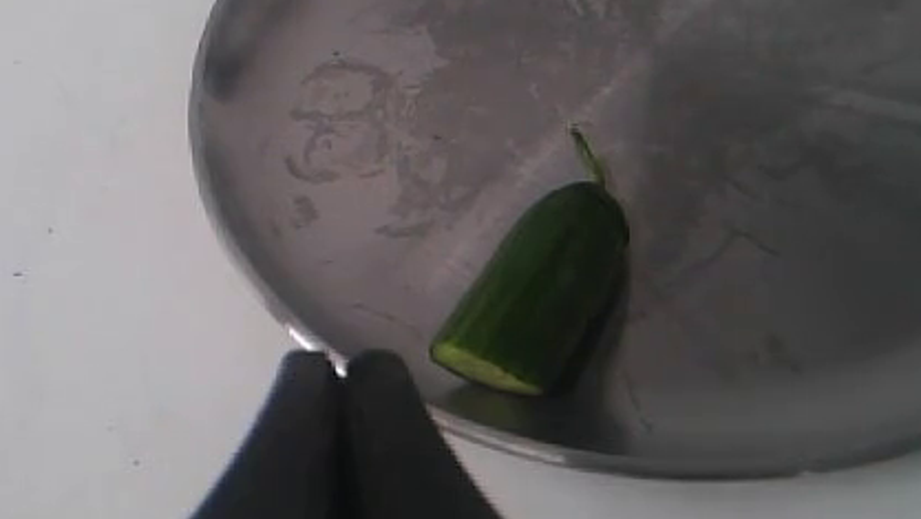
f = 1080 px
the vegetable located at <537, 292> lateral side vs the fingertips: Right.
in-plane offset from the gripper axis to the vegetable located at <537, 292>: 1.5 inches right, then 1.1 inches down.
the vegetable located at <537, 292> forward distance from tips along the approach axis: 3.3 inches.
